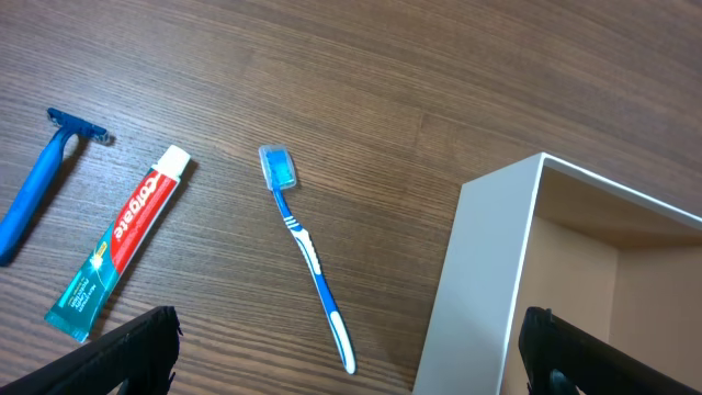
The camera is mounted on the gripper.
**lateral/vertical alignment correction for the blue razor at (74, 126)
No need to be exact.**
I'd say 8 inches to the left and 0 inches up.

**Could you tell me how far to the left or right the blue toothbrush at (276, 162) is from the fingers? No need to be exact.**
From here, 2 inches to the left.

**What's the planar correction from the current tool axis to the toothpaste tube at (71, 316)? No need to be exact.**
Aligning the claw with the toothpaste tube at (71, 316) in the gripper's frame takes 7 inches to the left and 4 inches down.

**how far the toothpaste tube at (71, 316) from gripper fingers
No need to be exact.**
Something like 9 inches.

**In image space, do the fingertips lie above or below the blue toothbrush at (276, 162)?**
In the picture, the fingertips are below the blue toothbrush at (276, 162).

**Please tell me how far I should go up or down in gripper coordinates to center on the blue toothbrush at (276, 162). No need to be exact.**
The TCP, moving up or down in the end effector's frame to center on the blue toothbrush at (276, 162), needs to go 1 inch down.

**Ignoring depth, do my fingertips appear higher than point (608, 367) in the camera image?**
Yes.

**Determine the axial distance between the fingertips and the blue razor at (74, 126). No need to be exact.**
7 inches from the fingertips.

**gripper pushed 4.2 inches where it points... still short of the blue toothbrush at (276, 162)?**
yes

